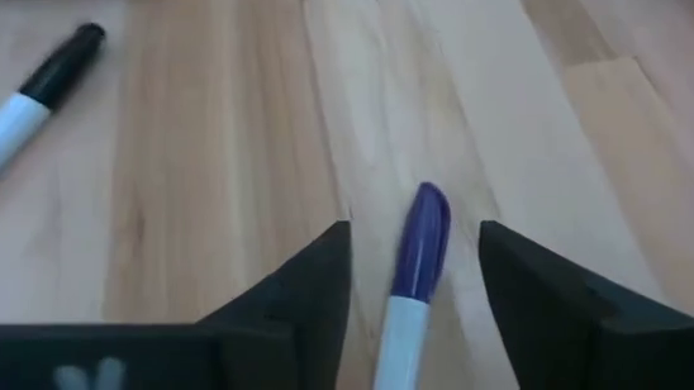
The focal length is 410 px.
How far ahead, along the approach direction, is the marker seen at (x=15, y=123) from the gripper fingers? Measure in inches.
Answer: The approach depth from the fingertips to the marker seen at (x=15, y=123) is about 1.6 inches.
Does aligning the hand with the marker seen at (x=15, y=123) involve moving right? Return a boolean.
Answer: False
